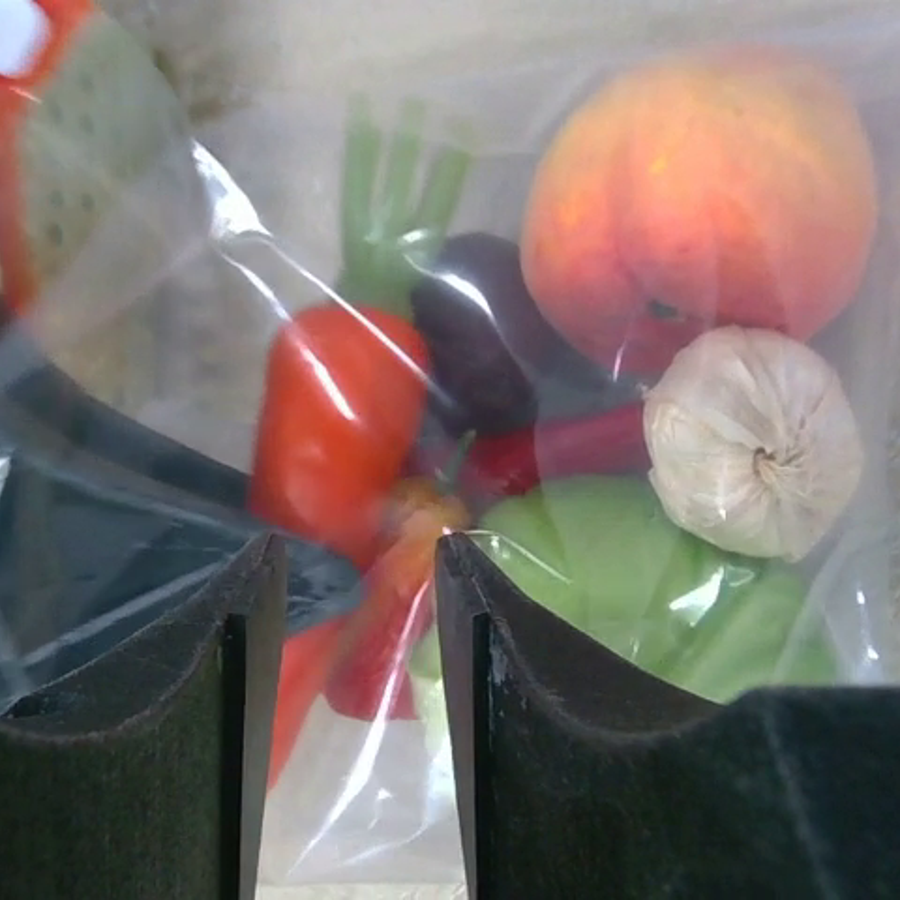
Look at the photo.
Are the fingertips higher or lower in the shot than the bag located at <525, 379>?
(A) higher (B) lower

B

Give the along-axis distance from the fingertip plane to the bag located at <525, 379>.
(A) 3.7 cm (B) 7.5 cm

B

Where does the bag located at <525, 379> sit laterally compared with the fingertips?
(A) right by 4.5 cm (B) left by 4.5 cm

A

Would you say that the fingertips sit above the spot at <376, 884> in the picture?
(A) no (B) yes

B

